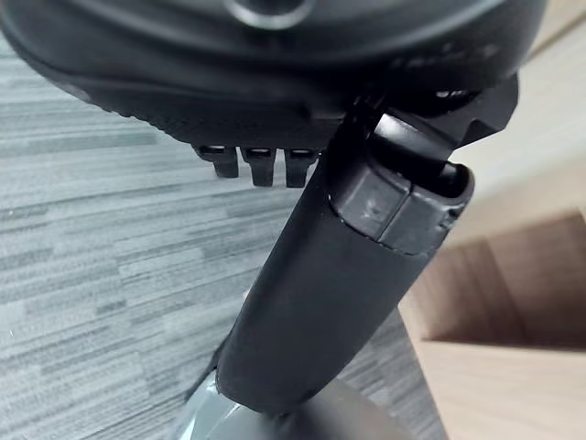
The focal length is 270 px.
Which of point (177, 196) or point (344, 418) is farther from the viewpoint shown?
point (177, 196)

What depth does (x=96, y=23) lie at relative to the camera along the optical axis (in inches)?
1.39

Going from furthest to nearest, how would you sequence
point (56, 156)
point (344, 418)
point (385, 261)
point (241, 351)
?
1. point (56, 156)
2. point (344, 418)
3. point (241, 351)
4. point (385, 261)

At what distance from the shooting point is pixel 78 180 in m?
0.565

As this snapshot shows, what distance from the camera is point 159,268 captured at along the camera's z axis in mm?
575

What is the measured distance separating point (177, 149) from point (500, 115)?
70.5 centimetres

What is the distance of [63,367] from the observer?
48.2cm

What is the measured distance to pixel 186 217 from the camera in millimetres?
620

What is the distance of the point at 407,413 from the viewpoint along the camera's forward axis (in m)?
0.693

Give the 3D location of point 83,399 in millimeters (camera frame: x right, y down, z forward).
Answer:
(-387, 290, 481)

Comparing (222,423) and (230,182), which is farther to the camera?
(230,182)

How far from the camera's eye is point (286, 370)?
0.095 meters

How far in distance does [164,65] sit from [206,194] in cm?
64.7

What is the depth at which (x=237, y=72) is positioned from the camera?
1.66 inches

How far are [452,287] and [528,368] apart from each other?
31.4cm

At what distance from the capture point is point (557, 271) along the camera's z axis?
0.648 m

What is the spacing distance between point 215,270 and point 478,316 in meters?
0.724

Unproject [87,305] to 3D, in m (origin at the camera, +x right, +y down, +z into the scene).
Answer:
(-0.405, 0.133, 0.517)

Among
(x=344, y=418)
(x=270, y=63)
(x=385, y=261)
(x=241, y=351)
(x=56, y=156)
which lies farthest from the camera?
(x=56, y=156)

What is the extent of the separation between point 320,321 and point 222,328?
571 mm

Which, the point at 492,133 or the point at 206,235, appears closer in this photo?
the point at 492,133

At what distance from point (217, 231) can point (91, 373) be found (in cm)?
34.8

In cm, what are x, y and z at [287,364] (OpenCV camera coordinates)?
(-0.5, 4.3, 9.2)
